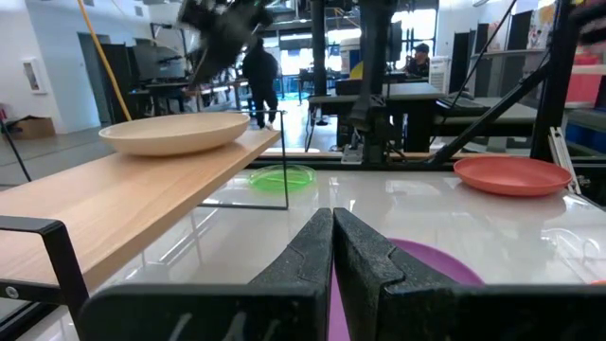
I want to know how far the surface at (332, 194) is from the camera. 61.7 centimeters
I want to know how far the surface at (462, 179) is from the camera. 60.4 centimeters
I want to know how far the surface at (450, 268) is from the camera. 34.8 centimeters
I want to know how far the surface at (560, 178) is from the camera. 55.8 centimeters
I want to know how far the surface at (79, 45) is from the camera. 492.6 centimeters
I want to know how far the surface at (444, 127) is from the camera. 100.4 centimeters
